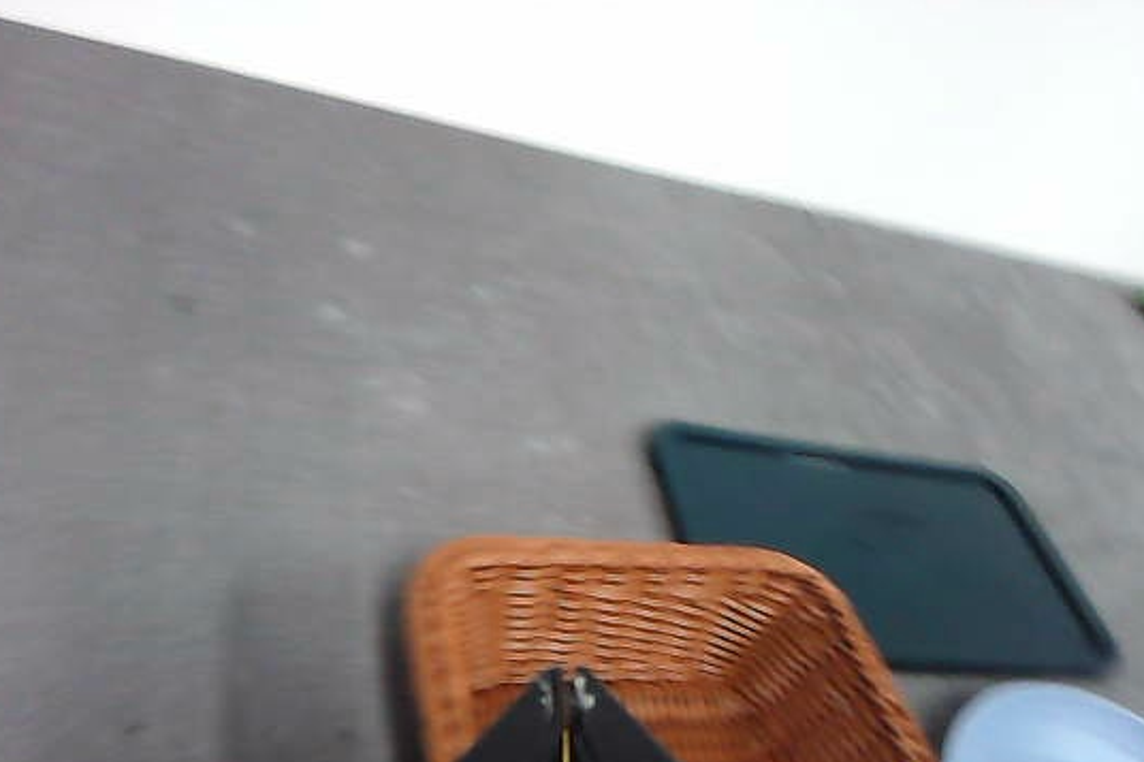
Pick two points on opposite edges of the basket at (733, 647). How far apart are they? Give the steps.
Physical span ≈ 20.8 cm
Edge pixels: (406, 614), (930, 747)
Apparent span = √((930 - 406)² + (747 - 614)²) = 541 px
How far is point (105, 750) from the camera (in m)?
0.33
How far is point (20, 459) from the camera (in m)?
0.40
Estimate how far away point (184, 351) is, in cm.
47.6
